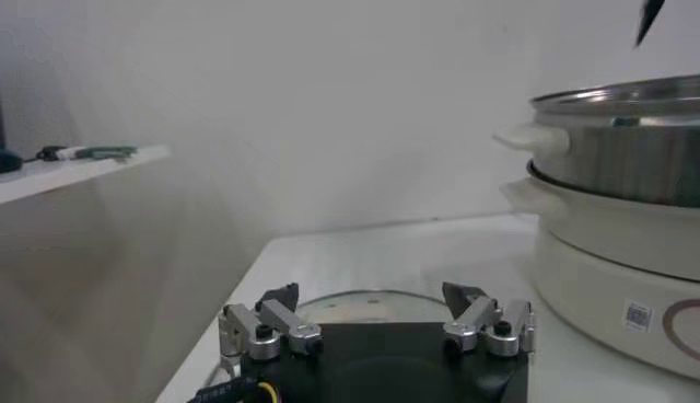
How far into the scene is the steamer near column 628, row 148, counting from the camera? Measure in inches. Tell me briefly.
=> About 10.2 in.
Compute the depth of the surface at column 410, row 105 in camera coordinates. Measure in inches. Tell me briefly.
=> Somewhere near 24.8 in.
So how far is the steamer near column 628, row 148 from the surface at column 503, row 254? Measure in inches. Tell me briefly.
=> Somewhere around 11.2 in.
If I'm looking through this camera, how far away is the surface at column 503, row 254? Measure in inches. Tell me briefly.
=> I'd estimate 20.5 in.
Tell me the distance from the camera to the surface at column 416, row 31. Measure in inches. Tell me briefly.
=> Close to 23.4 in.
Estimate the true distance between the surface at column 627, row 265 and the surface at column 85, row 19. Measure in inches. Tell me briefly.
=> Straight line: 33.2 in.
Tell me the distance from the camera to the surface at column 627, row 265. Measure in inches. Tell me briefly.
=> Estimated at 11.3 in.
